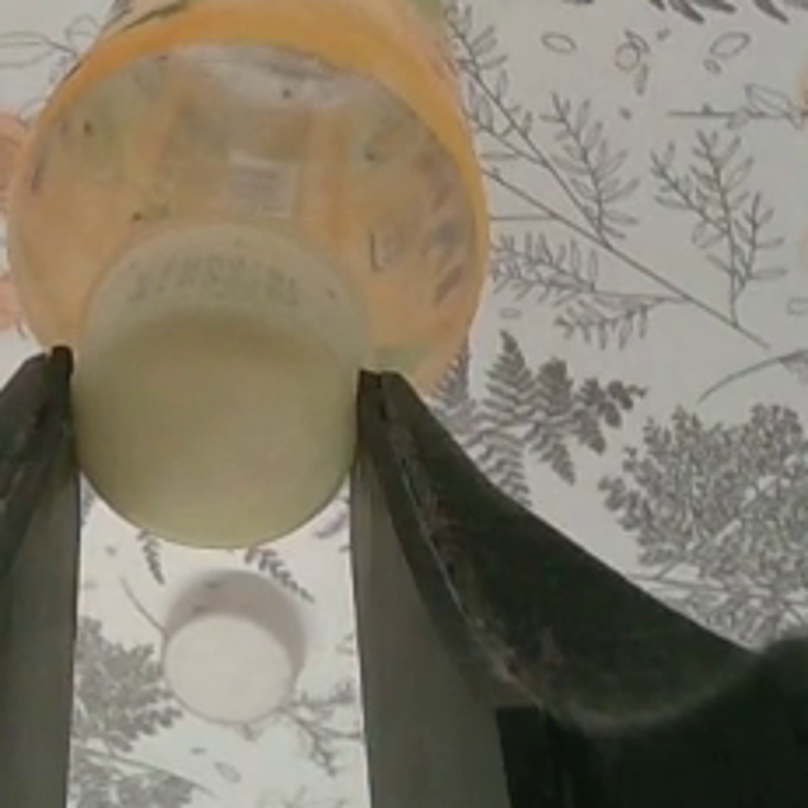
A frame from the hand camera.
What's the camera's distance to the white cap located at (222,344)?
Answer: 5.3 inches.
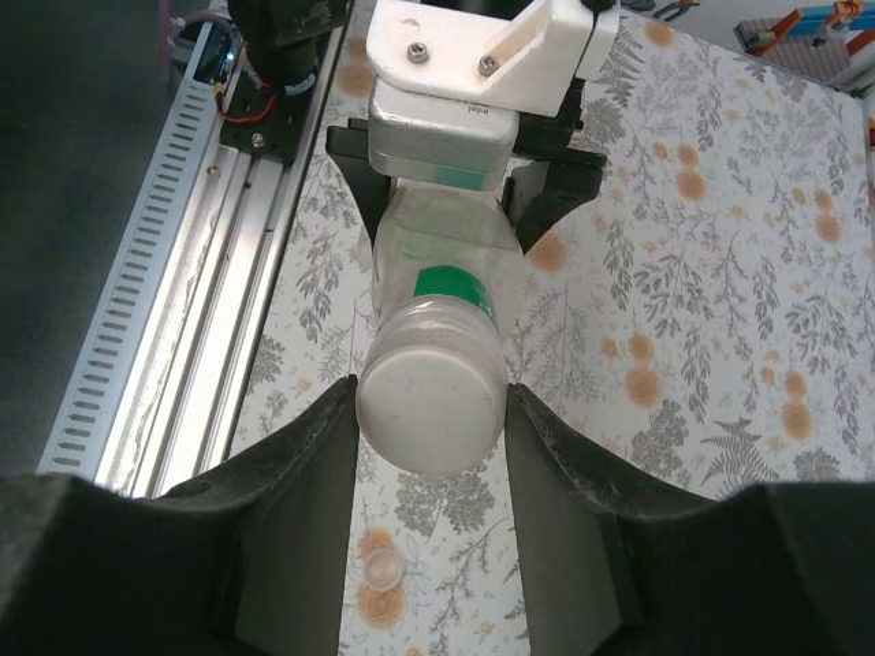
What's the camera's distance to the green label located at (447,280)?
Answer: 6.9 inches.
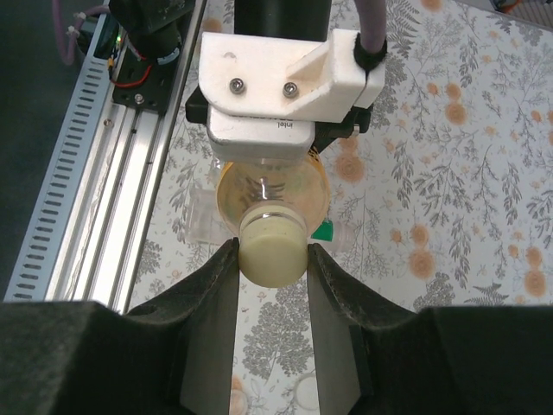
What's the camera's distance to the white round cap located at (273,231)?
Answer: 5.4 inches.
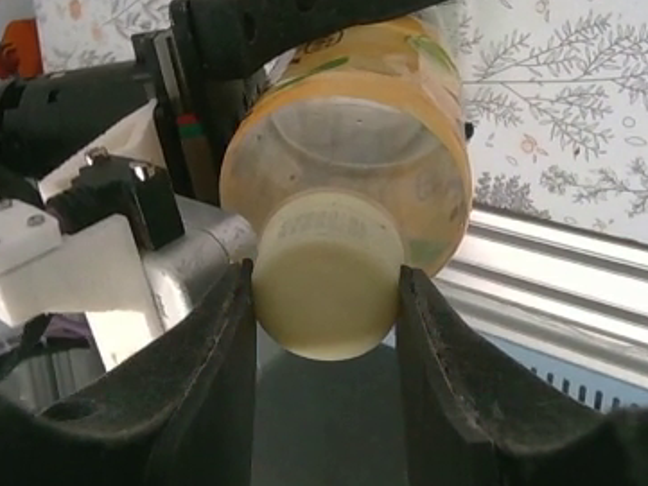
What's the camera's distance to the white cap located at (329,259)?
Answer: 5.3 inches.
